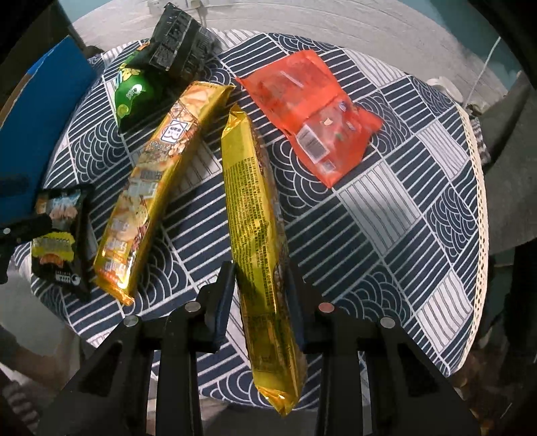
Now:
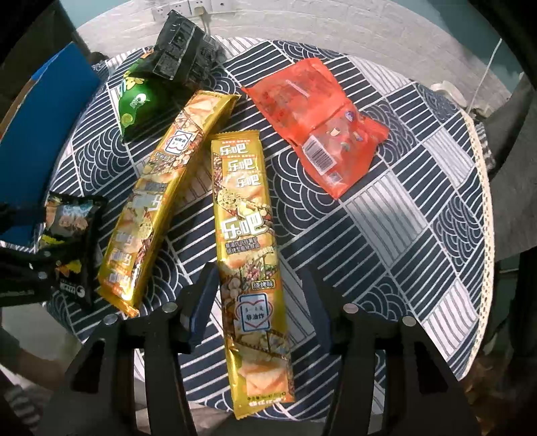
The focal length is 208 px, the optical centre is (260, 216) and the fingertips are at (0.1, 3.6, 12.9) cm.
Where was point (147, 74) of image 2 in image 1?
[143, 65]
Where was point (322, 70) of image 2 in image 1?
[316, 62]
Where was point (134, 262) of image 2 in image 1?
[129, 250]
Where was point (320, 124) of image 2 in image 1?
[313, 114]
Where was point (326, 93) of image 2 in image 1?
[320, 84]
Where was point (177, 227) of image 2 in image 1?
[172, 214]
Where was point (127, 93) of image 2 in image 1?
[123, 84]
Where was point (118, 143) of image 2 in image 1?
[114, 133]
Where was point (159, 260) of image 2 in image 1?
[154, 248]
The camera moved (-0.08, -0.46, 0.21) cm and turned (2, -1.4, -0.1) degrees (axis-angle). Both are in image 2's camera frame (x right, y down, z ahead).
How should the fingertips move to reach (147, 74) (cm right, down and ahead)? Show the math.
Match in image 1: (143, 65)
Lens distortion: too large to triangulate
Depth ≈ 13.5 cm
Right of the camera ≈ -10.3 cm
Down from the camera ≈ -13.1 cm
From the fingertips = (right, down, depth) − fingertips = (-10.3, -13.1, 13.5) − (0.1, 3.6, 12.9) = (-10.4, -16.7, 0.6) cm
Between the fingers? no
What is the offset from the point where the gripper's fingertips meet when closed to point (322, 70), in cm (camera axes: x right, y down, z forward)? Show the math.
Match in image 1: (316, 62)
Lens distortion: too large to triangulate
Depth ≈ 17.7 cm
Right of the camera ≈ 6.7 cm
Down from the camera ≈ -15.9 cm
From the fingertips = (right, down, depth) − fingertips = (6.7, -15.9, 17.7) − (0.1, 3.6, 12.9) = (6.6, -19.5, 4.8) cm
Between the fingers? no
